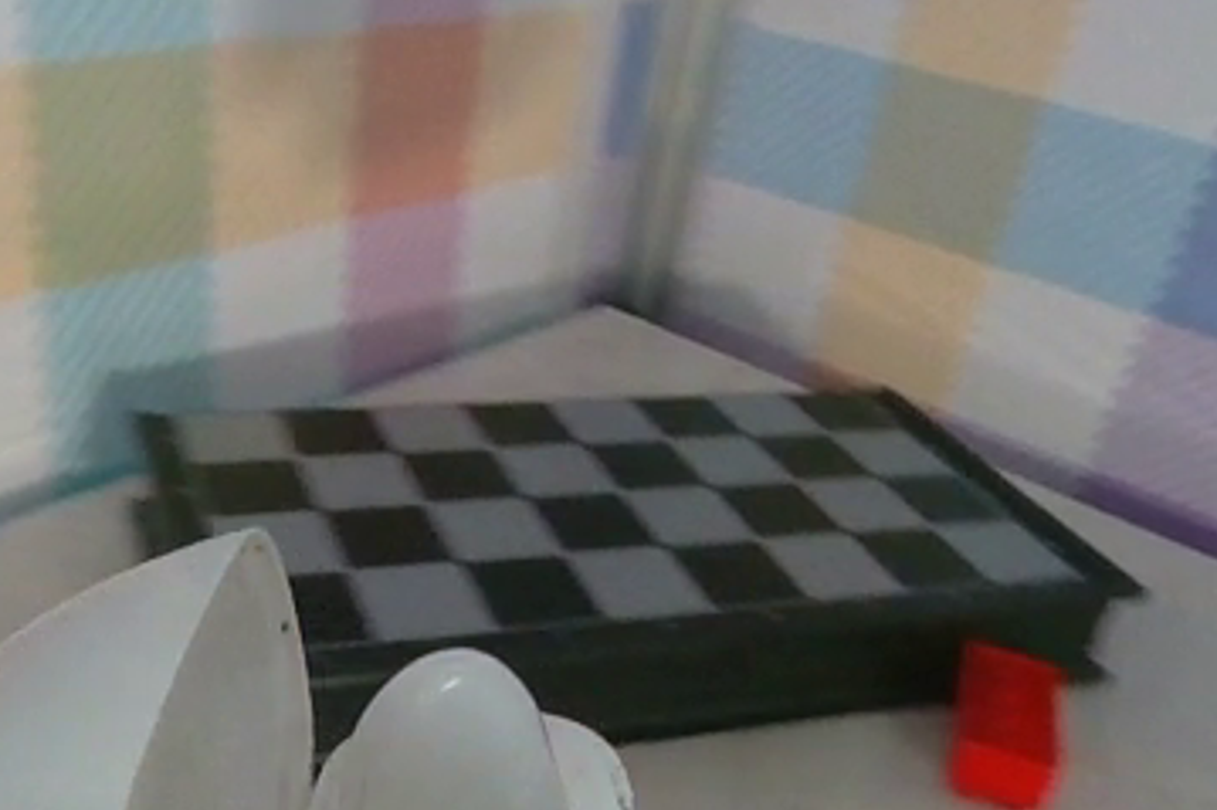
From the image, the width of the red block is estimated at 3.5 cm.
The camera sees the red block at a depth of 44.3 cm.
